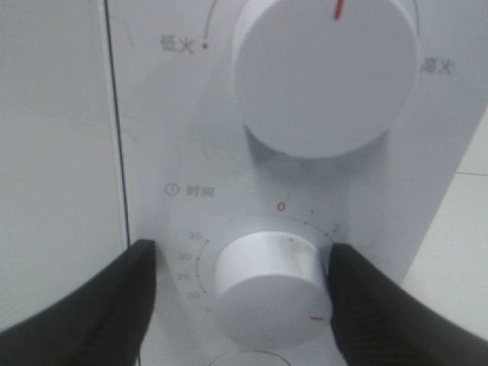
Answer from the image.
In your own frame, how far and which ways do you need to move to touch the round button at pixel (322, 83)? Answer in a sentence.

The fingertips need to go 0.6 inches right, 2.4 inches up and 1.0 inches back.

